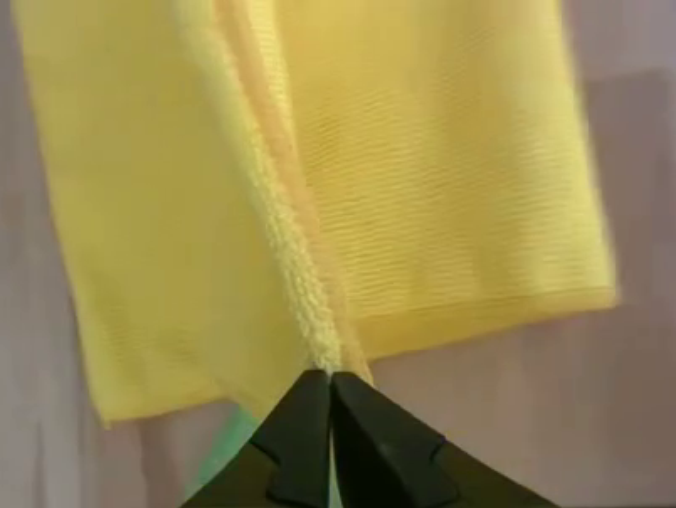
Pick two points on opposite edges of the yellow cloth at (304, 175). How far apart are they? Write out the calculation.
Actual size ≈ 17.7 cm
Edges: (55, 223), (582, 123)
Apparent size = √((582 - 55)² + (223 - 123)²) = 536 px
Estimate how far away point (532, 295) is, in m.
0.147
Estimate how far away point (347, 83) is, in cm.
16.3
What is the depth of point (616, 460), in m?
0.150
